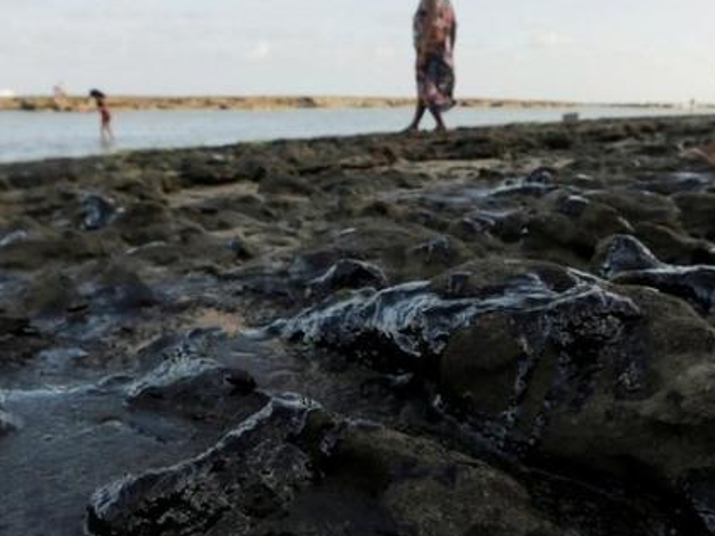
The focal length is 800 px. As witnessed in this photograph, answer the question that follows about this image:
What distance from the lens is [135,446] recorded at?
77.6 inches

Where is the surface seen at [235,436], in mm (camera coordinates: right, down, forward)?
(-243, 338, 1607)

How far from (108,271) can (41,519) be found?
6.72ft

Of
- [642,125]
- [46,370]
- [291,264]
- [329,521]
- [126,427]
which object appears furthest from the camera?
[642,125]

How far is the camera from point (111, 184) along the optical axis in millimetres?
7386

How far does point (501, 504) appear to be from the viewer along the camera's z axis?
4.66 feet

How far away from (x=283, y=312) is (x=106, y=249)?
1.82 m

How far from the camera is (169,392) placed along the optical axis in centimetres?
222

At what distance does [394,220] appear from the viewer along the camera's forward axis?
15.0ft

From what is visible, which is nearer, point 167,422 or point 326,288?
point 167,422

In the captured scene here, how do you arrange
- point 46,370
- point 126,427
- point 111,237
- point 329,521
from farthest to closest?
point 111,237 → point 46,370 → point 126,427 → point 329,521

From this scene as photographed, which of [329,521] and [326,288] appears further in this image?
[326,288]

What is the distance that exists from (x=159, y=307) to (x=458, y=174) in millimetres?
5316

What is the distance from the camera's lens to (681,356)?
5.63ft

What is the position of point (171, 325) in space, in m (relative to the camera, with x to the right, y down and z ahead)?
(-0.72, 0.22, 3.11)

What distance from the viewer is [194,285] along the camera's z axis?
12.0ft

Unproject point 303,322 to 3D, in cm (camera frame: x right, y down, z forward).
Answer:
(-18, 19, 272)

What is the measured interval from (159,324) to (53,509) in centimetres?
152

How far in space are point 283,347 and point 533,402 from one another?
106cm

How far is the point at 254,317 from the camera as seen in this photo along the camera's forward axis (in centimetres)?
315

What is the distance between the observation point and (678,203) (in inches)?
179

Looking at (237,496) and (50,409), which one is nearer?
(237,496)

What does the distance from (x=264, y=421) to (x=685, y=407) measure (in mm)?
849
